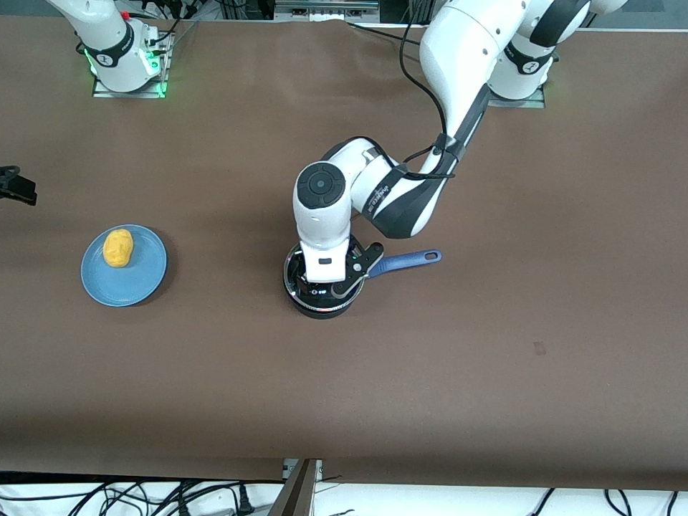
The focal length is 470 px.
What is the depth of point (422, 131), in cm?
121.8
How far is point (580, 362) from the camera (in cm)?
103.4
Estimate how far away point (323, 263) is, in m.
0.76
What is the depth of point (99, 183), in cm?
117.2
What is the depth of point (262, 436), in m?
0.98
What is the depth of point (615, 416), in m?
1.00
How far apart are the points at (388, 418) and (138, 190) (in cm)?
80.4
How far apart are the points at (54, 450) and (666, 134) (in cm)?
164.7
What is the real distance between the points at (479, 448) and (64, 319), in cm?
95.1
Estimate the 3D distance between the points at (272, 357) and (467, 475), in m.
0.47
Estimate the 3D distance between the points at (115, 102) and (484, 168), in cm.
98.1
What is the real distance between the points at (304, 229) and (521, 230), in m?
0.67
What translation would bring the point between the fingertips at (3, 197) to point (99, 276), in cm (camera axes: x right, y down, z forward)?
-0.7, 14.0, 34.6
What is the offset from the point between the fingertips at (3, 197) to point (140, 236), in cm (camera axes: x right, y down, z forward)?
7.8, 4.6, 37.3
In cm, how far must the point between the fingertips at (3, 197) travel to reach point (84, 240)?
38.7
